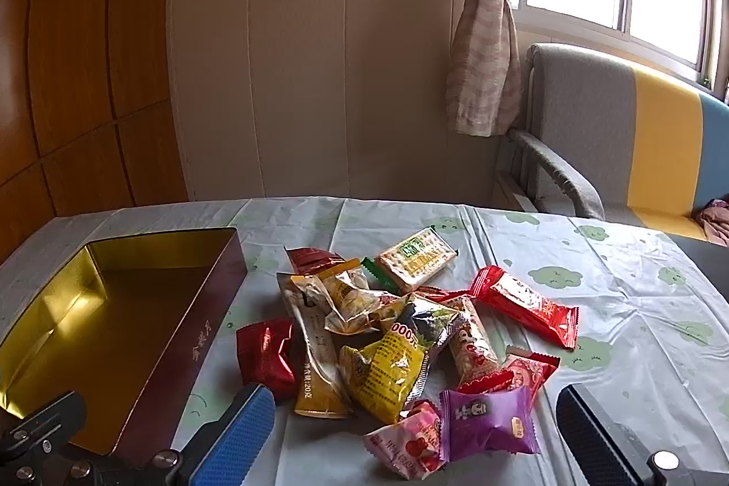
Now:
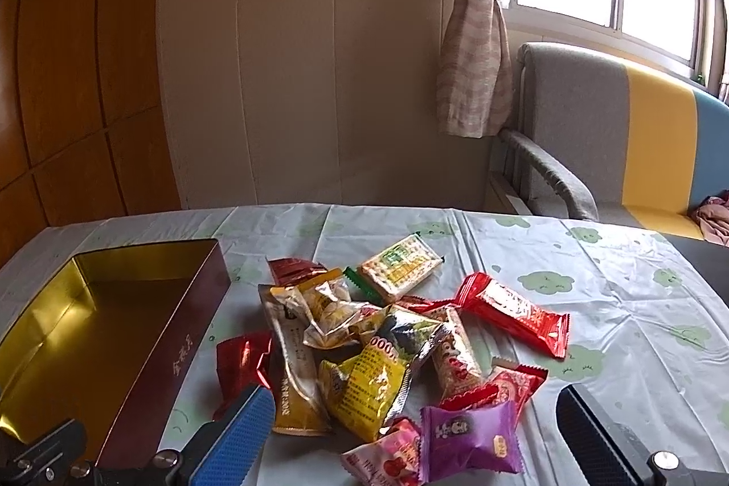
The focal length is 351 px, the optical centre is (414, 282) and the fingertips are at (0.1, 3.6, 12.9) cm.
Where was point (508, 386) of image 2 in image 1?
[523, 372]
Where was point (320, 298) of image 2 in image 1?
[341, 286]
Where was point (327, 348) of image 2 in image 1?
[348, 334]
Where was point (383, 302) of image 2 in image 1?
[400, 292]
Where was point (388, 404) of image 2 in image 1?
[408, 388]
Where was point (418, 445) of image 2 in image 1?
[438, 427]
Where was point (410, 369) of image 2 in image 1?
[428, 355]
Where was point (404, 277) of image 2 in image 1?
[419, 268]
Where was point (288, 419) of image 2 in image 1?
[310, 402]
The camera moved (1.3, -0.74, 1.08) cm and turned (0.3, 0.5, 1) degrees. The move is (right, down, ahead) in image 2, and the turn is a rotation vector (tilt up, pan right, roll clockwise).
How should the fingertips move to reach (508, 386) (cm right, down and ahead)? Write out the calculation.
Same point in image 1: (523, 372)
Lens distortion: small
Corrected for the turn = (523, 372) rotated by (-0.3, -0.5, -1) degrees = (521, 372)
Disparity in y = 372 - 386 = -14 px
Pixels from centre = 372 - 282 = 90 px
Depth = (focal length × move down - pixels from centre × move ahead) / disparity = (351 × (-0.74) - 90 × 1.08) / (-14) = (-259.74 - 97.2) / (-14) = -356.94 / (-14) = 25.5 cm
Right of the camera ≈ 7.3 cm
Down from the camera ≈ 8.0 cm
From the fingertips = (right, down, depth) - fingertips = (7.3, 8.0, 25.5) - (0.1, 3.6, 12.9) = (7.2, 4.4, 12.6) cm
Between the fingers? no
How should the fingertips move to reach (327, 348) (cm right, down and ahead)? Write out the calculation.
Same point in image 1: (348, 334)
Lens distortion: small
Corrected for the turn = (348, 334) rotated by (-0.3, -0.5, -1) degrees = (346, 337)
Disparity in x = 346 - 327 = 19 px
Pixels from centre = 346 - 414 = -68 px
Depth = (focal length × move right - pixels from centre × move ahead) / disparity = (351 × 1.3 - (-68) × 1.08) / 19 = (456.3 - (-73.44)) / 19 = 529.74 / 19 = 27.9 cm
Right of the camera ≈ -7.1 cm
Down from the camera ≈ 5.5 cm
From the fingertips = (right, down, depth) - fingertips = (-7.1, 5.5, 27.9) - (0.1, 3.6, 12.9) = (-7.2, 1.9, 15.0) cm
Between the fingers? no
